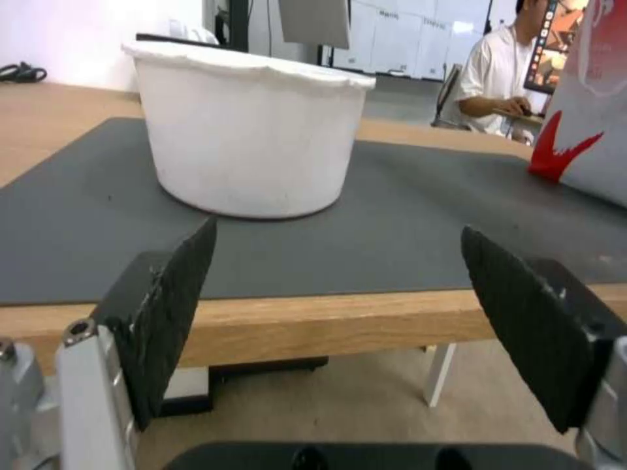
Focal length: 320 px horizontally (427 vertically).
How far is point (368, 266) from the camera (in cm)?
27.1
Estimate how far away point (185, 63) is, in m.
0.228
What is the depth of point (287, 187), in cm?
29.5
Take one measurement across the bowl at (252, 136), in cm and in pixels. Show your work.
True size ≈ 19.3 cm
Edges: (144, 117), (350, 155)
Size in pixels = √((350 − 144)² + (155 − 117)²) = 209 px
